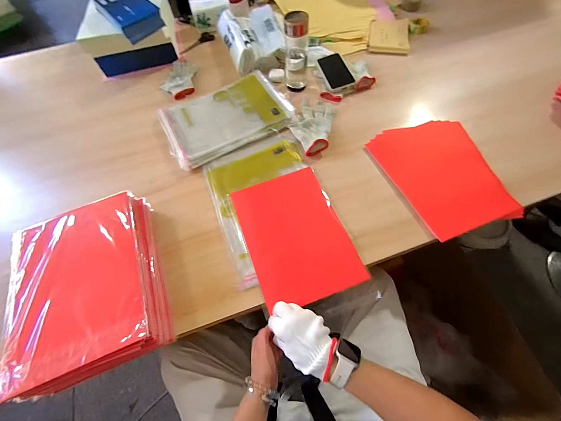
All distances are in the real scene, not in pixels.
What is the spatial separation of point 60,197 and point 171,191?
1.021 ft

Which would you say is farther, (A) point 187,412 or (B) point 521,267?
(B) point 521,267

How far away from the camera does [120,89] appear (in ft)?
2.607

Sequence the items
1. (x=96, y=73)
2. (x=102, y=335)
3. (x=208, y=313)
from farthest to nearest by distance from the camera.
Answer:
(x=96, y=73)
(x=208, y=313)
(x=102, y=335)

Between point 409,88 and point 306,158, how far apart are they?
1.397 feet

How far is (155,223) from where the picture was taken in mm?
550

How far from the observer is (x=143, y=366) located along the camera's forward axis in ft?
3.531

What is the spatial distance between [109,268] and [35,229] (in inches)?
7.69

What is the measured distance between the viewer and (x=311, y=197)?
56.9 cm

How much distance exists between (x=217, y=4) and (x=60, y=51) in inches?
23.42

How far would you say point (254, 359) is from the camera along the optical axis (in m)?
0.400

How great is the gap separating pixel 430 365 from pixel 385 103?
0.866m

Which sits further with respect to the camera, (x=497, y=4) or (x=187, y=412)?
(x=497, y=4)

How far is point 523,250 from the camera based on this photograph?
127.2cm

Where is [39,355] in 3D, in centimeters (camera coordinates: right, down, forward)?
(-36.5, 22.0, 36.5)

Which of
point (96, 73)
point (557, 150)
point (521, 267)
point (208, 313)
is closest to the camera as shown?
point (208, 313)

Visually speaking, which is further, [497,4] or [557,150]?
[497,4]

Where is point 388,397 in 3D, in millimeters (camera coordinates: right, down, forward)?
(145, 251, 323)

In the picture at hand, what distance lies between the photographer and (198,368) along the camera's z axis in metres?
0.503

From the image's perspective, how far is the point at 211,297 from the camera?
1.550 ft

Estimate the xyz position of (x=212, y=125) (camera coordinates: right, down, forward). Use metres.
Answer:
(-0.194, -0.242, 0.683)

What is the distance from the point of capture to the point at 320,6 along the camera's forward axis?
94.8 centimetres

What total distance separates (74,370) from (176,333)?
0.469ft
